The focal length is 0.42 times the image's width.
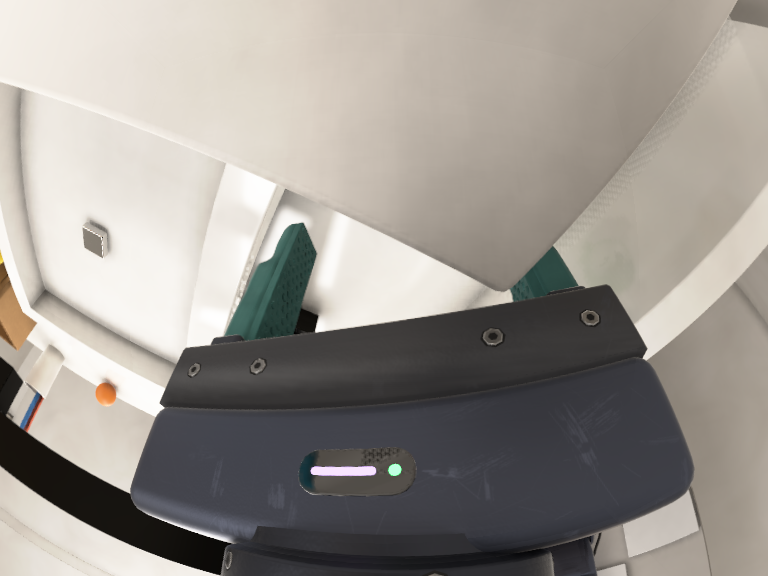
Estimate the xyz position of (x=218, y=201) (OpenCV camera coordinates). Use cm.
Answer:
(-11.7, -6.1, 20.4)

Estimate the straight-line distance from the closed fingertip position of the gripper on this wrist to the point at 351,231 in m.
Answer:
0.146

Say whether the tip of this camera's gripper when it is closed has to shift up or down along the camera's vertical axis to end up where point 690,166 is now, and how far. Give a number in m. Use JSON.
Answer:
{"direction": "up", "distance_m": 0.055}

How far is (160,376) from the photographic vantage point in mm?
404

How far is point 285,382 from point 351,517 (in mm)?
32

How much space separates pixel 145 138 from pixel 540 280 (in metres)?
0.310

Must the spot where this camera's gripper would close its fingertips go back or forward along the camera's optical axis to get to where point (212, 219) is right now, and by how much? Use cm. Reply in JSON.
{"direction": "forward", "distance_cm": 6.5}

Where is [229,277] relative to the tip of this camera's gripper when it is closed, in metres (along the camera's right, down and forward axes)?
(-0.133, 0.023, 0.101)

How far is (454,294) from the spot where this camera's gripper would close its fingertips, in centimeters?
20.4

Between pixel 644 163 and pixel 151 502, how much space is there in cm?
32.6

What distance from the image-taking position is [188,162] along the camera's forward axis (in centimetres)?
22.9

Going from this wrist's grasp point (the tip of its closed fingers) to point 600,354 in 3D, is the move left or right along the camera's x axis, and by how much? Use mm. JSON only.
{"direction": "right", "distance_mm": 35}

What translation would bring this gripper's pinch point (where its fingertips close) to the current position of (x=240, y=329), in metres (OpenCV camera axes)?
(-0.051, 0.045, -0.051)

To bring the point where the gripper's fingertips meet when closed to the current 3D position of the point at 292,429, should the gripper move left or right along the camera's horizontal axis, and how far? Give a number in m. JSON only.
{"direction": "left", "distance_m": 0.021}

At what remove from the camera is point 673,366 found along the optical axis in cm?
101.1

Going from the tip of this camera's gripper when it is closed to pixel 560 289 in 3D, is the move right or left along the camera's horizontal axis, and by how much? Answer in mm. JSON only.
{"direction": "right", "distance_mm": 43}

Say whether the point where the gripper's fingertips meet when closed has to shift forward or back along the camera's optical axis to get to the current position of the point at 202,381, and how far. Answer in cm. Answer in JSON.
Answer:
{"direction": "back", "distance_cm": 8.1}

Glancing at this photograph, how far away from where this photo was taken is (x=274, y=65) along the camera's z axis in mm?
24

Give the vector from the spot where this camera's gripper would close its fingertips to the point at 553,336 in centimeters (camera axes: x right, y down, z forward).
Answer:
(2.8, 4.1, -9.4)

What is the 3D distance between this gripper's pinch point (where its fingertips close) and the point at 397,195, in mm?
119
